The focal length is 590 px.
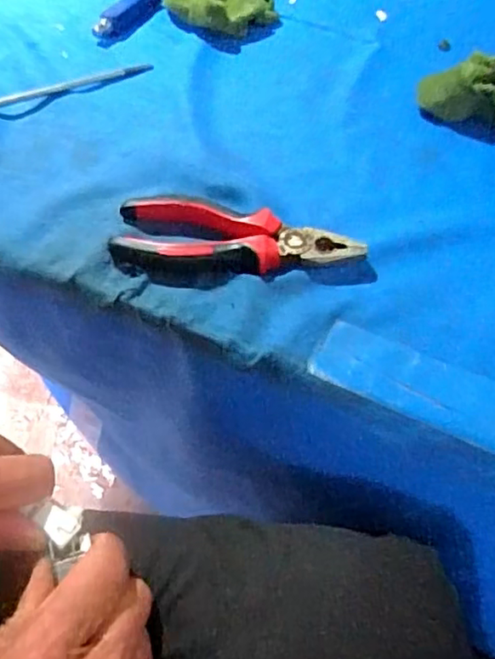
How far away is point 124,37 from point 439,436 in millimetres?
429

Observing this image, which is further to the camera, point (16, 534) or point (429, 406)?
point (429, 406)

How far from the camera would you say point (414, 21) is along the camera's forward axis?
1.791 ft

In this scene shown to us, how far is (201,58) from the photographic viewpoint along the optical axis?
0.50 m

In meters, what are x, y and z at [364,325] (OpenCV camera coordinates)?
(0.070, -0.003, 0.351)

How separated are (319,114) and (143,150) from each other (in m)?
0.14

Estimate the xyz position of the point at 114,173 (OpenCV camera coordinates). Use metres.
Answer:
(-0.096, -0.113, 0.421)

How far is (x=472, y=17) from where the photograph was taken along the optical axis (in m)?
0.56

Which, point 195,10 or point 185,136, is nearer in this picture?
point 185,136

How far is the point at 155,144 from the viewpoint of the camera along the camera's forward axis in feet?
1.43

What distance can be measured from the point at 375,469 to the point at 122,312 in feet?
0.59

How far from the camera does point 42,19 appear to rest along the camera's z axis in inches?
20.98

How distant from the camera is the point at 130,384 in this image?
434 mm

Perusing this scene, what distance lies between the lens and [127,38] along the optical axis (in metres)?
0.51

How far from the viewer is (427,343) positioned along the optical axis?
1.129 ft

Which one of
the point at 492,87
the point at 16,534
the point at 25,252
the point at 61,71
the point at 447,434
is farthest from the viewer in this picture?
the point at 61,71

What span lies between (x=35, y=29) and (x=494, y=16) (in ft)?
1.45

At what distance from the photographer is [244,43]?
517 mm

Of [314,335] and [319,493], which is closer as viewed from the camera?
[314,335]

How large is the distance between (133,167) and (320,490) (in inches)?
10.17

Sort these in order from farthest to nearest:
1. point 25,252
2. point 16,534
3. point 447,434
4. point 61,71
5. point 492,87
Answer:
point 61,71
point 492,87
point 25,252
point 447,434
point 16,534

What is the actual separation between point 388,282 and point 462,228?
0.248 ft

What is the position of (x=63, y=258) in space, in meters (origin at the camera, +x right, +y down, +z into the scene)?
(-0.116, -0.045, 0.375)
